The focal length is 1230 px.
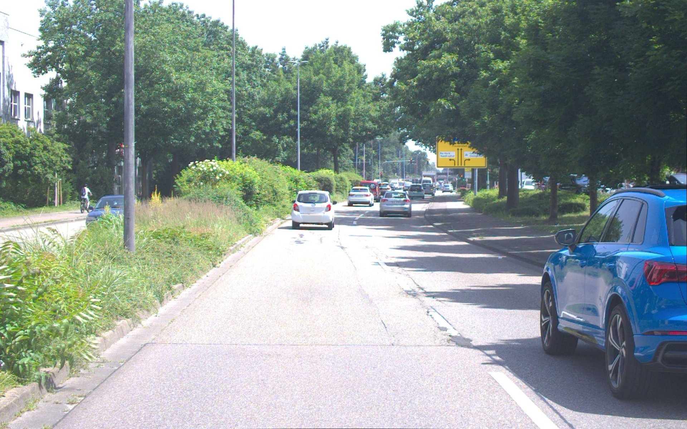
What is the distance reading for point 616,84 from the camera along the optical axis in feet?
88.5

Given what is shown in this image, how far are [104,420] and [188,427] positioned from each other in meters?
0.62

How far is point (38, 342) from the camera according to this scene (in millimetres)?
8839

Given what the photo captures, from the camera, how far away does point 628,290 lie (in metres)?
9.12

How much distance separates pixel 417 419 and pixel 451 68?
45408 mm

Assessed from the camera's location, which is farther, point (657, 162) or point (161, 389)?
point (657, 162)

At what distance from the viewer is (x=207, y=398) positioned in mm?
9197

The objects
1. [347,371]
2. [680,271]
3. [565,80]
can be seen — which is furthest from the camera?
[565,80]

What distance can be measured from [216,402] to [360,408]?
3.46 feet

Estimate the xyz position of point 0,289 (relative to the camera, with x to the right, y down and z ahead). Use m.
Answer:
(-2.41, 0.56, 8.69)

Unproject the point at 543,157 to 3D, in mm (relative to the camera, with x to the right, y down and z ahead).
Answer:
(7443, -1915, 45055)

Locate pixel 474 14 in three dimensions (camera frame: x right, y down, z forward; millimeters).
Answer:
(6195, -9007, 56877)

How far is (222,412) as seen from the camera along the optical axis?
864cm

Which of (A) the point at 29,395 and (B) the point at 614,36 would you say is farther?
(B) the point at 614,36

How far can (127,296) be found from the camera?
13034mm

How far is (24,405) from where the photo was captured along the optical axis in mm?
8348

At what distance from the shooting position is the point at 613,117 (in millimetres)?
27799

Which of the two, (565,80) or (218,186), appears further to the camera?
(218,186)

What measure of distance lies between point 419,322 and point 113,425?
7.46 meters

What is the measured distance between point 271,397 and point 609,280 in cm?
282

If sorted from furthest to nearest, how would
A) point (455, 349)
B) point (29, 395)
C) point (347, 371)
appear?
point (455, 349)
point (347, 371)
point (29, 395)

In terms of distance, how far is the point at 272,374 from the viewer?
10484 mm

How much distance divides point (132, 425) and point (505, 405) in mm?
2761
